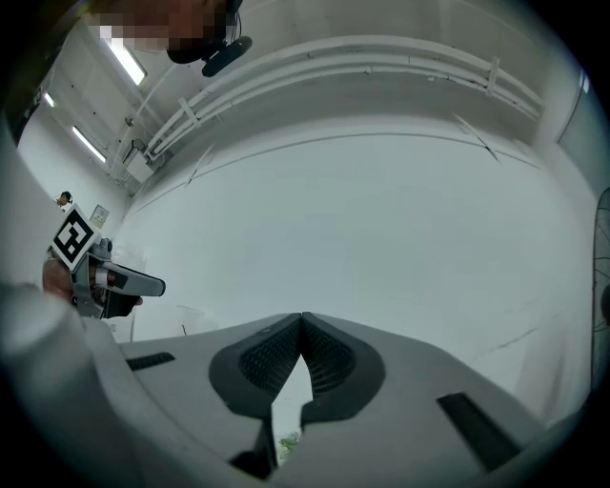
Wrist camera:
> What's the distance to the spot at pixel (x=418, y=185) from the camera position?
Close to 19 in.
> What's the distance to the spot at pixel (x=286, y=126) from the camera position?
Close to 44 in.
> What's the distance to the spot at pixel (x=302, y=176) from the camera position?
Close to 27 in.
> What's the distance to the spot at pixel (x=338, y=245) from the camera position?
Close to 19 in.
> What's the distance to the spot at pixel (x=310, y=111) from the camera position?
Close to 46 in.
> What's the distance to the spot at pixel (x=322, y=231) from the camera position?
Close to 20 in.
